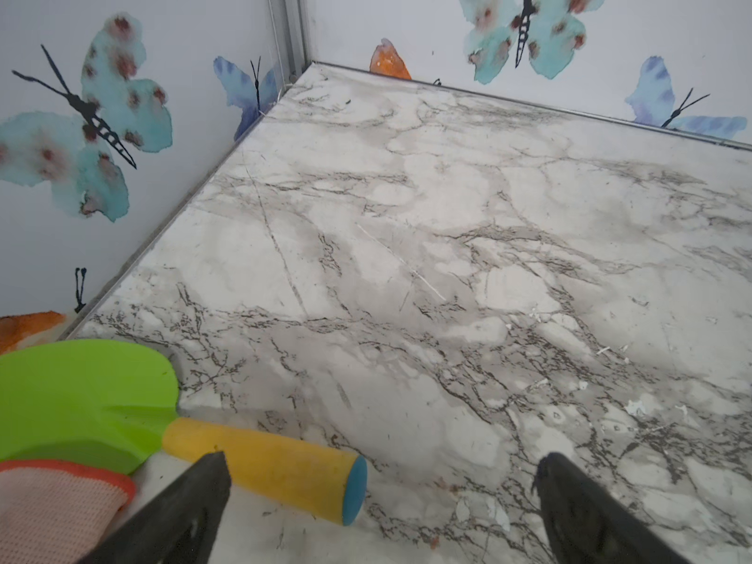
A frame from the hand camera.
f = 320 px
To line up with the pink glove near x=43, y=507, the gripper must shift left.
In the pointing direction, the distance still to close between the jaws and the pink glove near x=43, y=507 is 2 cm.
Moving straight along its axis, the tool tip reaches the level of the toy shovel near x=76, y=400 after 7 cm.
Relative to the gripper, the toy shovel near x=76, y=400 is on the left.
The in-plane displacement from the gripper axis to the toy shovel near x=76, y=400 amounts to 16 cm to the left and 4 cm down.
